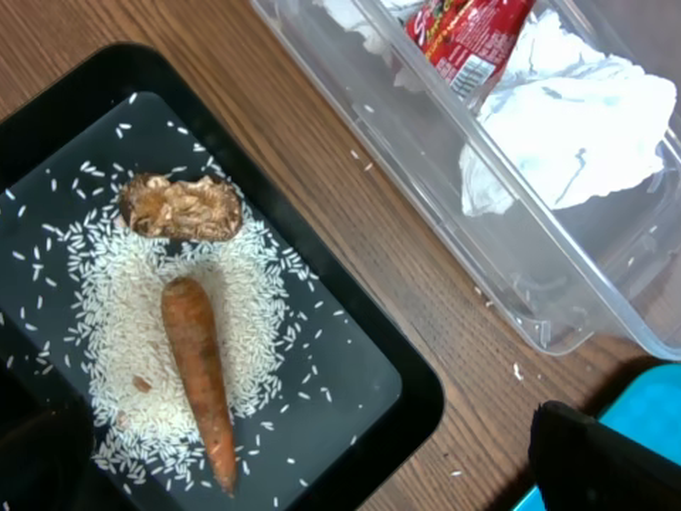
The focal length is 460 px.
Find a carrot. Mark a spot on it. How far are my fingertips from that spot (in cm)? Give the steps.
Where the fingertips would meet: pixel (309, 420), depth ≈ 9.5 cm
Carrot: pixel (187, 312), depth ≈ 24.1 cm
Forward = object depth - fingertip depth = 24.1 - 9.5 = 14.6 cm
Right of the fingertips ≈ -6.5 cm
Down from the fingertips ≈ -0.5 cm
Straight-line distance = √(forward² + right² + down²) = √(14.6² + (-6.5)² + (-0.5)²) = 16.0 cm
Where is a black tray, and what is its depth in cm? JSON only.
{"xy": [82, 104], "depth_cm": 25.6}
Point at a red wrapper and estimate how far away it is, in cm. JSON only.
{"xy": [464, 30], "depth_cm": 28.1}
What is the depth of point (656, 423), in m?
0.312
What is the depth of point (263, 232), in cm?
28.0
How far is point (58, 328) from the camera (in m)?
0.260
